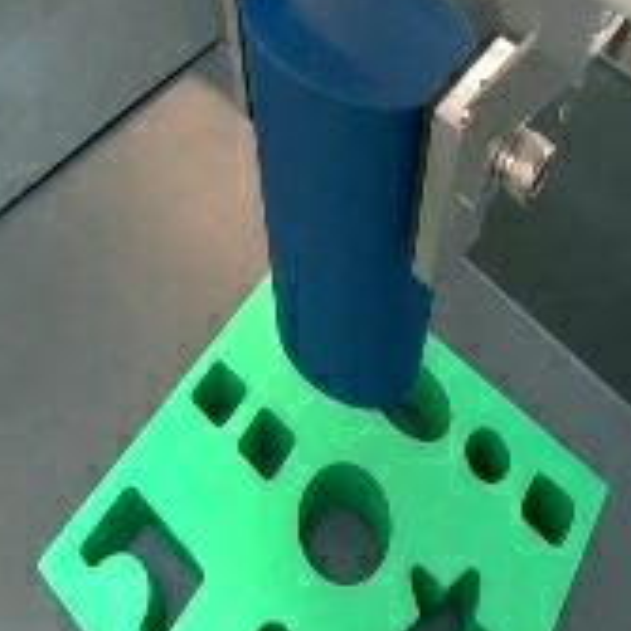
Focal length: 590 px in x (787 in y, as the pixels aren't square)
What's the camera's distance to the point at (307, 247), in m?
0.14
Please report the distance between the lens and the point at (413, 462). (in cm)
35
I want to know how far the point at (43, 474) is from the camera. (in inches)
15
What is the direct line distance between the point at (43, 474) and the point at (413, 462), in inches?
10
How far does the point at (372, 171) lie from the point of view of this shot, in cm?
12
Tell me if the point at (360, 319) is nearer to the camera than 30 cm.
Yes
